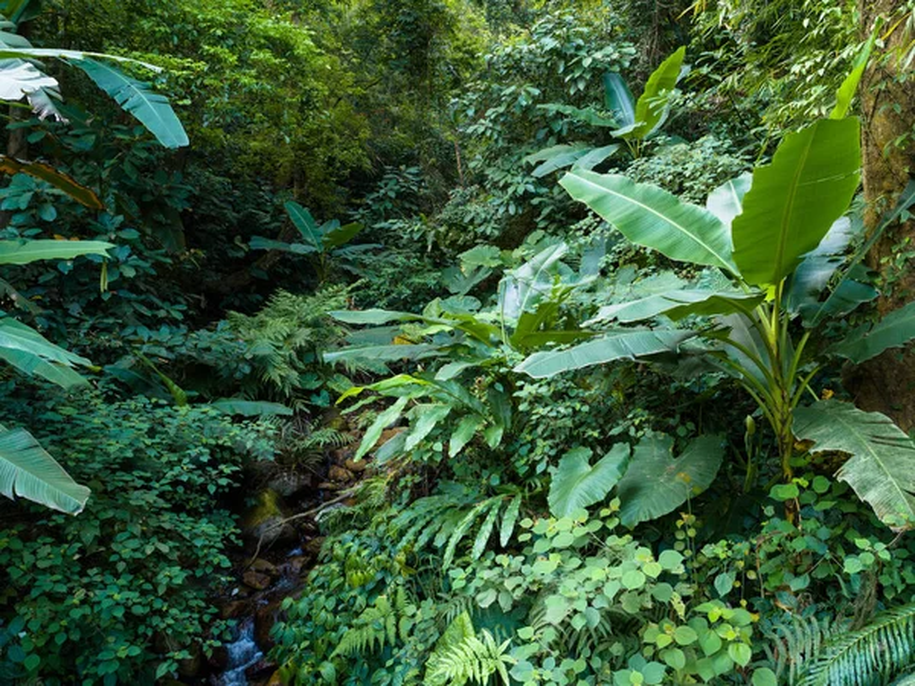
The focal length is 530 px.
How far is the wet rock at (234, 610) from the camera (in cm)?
408.6
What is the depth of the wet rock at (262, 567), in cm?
444.7
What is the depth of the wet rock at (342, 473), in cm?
552.0
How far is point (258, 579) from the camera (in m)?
4.336
